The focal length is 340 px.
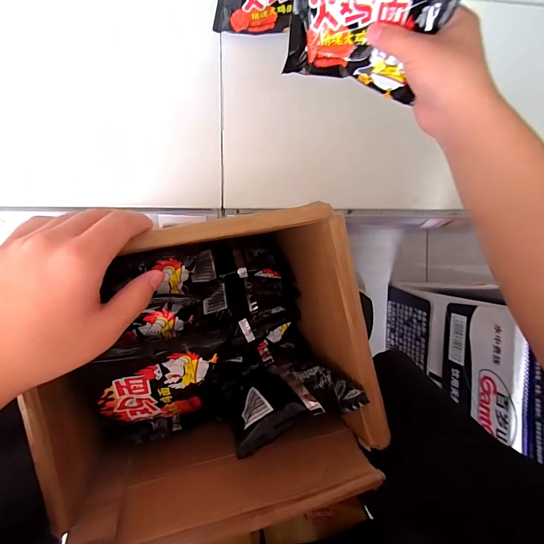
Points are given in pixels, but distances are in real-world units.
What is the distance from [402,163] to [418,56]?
25.1 centimetres

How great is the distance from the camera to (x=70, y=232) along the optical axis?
0.676 ft

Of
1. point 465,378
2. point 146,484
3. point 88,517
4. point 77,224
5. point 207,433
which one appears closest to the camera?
point 77,224

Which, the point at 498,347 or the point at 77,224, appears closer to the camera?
the point at 77,224

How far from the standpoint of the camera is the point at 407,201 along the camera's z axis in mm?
567

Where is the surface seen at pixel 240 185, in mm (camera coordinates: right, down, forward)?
(-61, -163, 619)

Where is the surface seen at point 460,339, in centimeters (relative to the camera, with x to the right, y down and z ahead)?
(26.5, 9.4, 51.8)

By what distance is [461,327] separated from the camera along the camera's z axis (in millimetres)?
515

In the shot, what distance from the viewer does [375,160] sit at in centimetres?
56.6

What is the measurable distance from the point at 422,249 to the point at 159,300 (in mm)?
583

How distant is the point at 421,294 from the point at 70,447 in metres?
0.546

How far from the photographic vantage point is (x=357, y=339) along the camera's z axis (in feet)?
1.031

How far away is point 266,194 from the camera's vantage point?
631 millimetres

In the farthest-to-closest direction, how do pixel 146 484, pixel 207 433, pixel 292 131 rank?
pixel 292 131
pixel 207 433
pixel 146 484

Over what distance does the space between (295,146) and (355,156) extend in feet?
0.338

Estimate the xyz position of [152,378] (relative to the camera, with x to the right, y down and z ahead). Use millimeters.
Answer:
(-109, 95, 301)

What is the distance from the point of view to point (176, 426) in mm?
387

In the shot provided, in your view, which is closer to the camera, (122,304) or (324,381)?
(122,304)

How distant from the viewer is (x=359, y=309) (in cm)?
31.5

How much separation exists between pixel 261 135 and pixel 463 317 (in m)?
0.424

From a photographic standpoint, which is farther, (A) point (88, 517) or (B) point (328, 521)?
(B) point (328, 521)

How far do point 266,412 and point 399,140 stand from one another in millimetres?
448

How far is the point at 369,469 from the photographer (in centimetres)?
31.6
